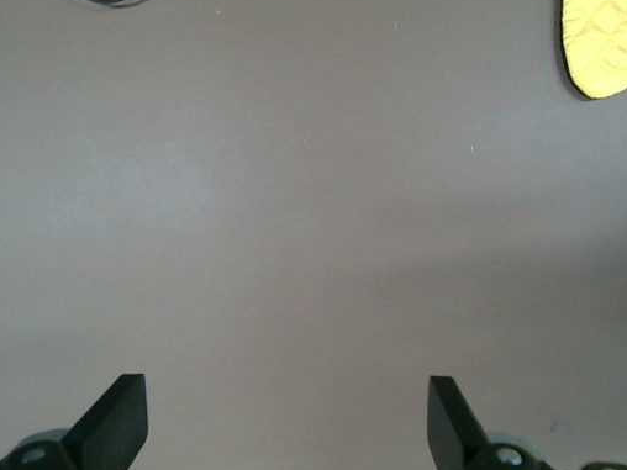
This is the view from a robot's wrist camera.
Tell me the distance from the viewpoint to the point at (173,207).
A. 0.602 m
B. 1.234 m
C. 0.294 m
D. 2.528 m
A. 0.602 m
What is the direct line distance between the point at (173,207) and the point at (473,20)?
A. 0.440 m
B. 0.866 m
A. 0.440 m
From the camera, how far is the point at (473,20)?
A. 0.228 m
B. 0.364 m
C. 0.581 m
C. 0.581 m
